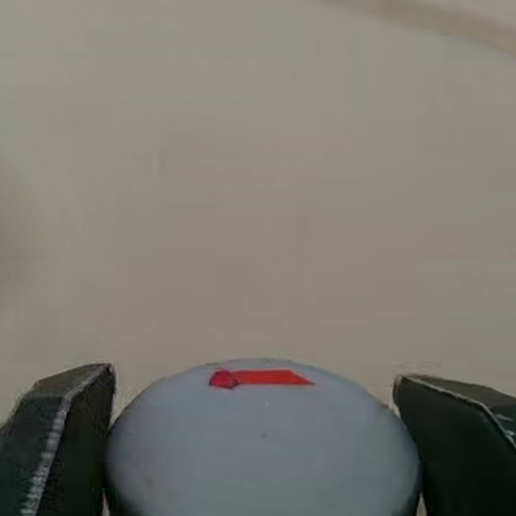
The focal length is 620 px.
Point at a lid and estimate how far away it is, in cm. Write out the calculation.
Location: (261, 475)
Edge pixels: (107, 484), (420, 484)
Size in the image = 420 - 107 = 313 px
Actual size ~ 4.2 cm
Distance = focal length * actual size / size in the image = 620 * 4.2 / 313 = 8.3 cm
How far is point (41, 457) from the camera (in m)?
0.066
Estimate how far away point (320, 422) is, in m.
0.089
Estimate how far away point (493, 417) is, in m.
0.072
